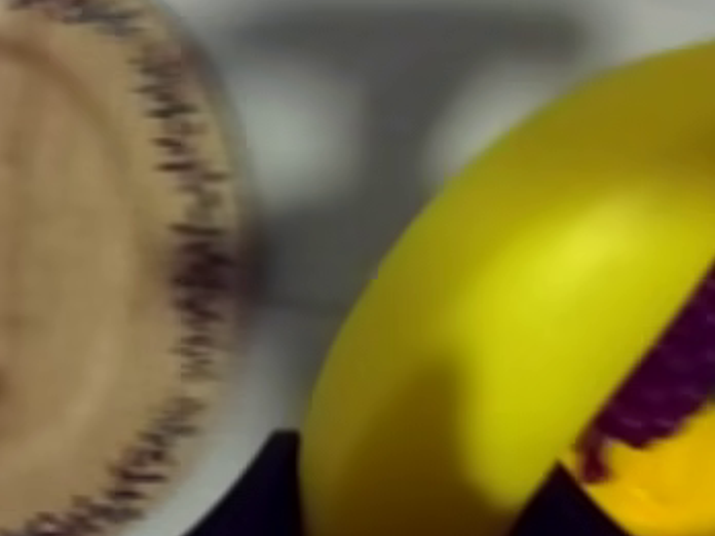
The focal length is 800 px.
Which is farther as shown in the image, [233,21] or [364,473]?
[233,21]

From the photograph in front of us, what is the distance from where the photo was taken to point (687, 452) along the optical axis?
1.150 ft

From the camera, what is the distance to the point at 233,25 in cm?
34.2

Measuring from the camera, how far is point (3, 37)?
33.9 cm

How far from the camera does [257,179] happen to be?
0.347 m

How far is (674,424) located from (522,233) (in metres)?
0.259

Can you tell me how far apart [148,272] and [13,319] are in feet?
0.251

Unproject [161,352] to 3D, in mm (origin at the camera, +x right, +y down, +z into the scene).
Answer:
(-87, 37, 343)

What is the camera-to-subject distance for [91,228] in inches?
13.63

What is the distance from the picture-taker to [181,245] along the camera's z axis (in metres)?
0.338

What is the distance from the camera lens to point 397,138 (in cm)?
34.3

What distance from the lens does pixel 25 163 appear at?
0.347 m

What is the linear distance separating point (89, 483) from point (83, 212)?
0.126 metres

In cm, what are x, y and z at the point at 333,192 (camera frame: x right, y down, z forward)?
(-1.0, -3.3, 34.6)

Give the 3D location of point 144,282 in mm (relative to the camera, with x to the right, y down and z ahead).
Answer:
(-94, 6, 343)

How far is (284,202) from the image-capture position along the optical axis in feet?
1.139

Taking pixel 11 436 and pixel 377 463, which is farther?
pixel 11 436

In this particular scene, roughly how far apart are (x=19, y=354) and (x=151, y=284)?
0.260ft

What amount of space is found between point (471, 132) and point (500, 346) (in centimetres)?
26.9

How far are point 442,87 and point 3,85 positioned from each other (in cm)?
20.5

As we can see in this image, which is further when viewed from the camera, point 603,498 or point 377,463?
point 603,498
